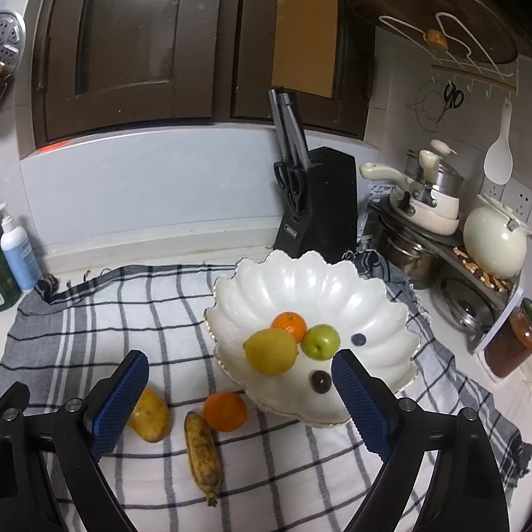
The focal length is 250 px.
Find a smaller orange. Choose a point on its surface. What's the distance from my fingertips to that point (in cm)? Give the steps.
Where the fingertips would meet: pixel (241, 350), depth ≈ 12.9 cm
Smaller orange: pixel (289, 322), depth ≈ 32.3 cm
Forward = object depth - fingertip depth = 32.3 - 12.9 = 19.4 cm
Right of the fingertips ≈ 6.4 cm
Down from the fingertips ≈ 1.7 cm
Distance = √(forward² + right² + down²) = √(19.4² + 6.4² + 1.7²) = 20.5 cm
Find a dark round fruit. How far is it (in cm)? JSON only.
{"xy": [321, 379], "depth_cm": 27.3}
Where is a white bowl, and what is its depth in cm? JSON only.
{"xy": [323, 292], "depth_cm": 40.3}
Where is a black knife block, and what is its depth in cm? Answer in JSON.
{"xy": [325, 224], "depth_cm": 43.6}
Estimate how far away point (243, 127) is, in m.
0.415
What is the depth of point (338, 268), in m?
0.400
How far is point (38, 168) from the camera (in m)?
0.314
